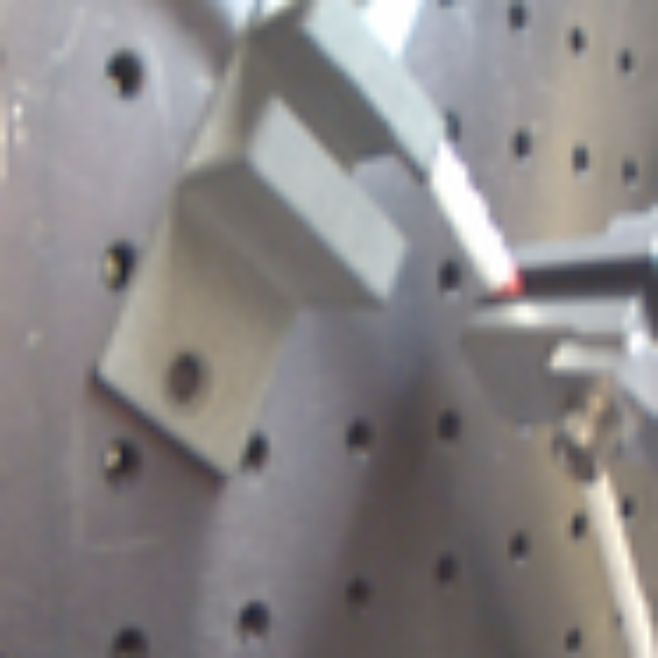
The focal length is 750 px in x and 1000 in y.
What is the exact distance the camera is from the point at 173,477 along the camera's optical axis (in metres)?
0.12

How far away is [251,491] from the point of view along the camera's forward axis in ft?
0.43

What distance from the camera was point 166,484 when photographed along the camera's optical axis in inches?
4.82

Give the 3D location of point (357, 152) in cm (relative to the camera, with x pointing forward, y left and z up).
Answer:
(13.5, -0.5, 2.4)

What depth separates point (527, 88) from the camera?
174 mm

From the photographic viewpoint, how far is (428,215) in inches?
6.10

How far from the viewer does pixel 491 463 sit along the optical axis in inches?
6.59

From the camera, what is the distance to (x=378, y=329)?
0.486 ft

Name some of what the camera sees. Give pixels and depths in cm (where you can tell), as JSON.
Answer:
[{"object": "U-shaped fixture", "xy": [286, 208], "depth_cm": 10.5}, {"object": "cable", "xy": [456, 201]}]

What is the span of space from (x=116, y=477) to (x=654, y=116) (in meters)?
0.17

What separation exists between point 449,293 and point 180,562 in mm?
73

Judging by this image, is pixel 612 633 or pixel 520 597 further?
pixel 612 633

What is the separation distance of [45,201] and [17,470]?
1.25 inches

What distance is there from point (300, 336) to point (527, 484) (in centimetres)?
7.0

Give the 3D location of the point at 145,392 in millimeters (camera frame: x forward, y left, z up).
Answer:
(117, 29, -8)

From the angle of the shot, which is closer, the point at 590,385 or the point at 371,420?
the point at 590,385

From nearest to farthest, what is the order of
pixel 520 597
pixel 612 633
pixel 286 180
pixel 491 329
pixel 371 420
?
1. pixel 286 180
2. pixel 491 329
3. pixel 371 420
4. pixel 520 597
5. pixel 612 633

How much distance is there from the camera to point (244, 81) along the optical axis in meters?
0.13
